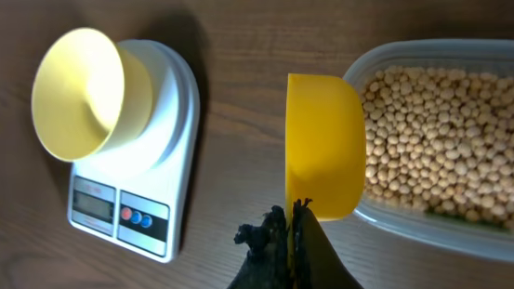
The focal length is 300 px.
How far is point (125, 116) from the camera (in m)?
0.253
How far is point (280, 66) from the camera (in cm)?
29.1
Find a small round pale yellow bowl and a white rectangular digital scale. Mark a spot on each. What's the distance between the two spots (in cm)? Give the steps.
Small round pale yellow bowl: at (92, 99), depth: about 31.8 cm
White rectangular digital scale: at (129, 179), depth: about 31.5 cm
Difference across the image: about 9.4 cm
Depth difference = 31.8 - 31.5 = 0.3 cm
Straight-line distance = sqrt(difference across the image^2 + depth difference^2) = sqrt(9.4^2 + 0.3^2) = 9.4 cm
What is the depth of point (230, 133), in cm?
30.3
